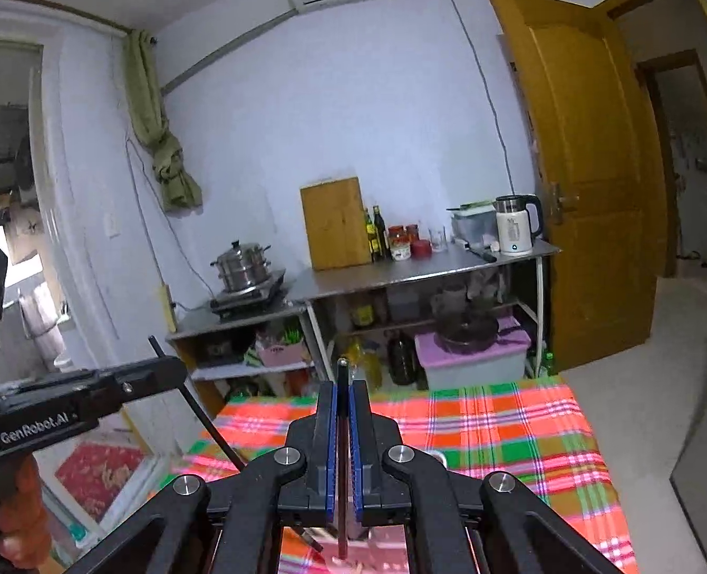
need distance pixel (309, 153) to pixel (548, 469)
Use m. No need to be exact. 1.65 metres
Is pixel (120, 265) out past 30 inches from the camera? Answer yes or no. yes
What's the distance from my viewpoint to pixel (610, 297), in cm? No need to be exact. 133 centimetres
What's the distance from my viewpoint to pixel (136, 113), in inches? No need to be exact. 49 inches
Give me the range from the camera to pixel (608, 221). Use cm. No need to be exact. 121 centimetres
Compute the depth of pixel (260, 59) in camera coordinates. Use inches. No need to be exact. 56 inches
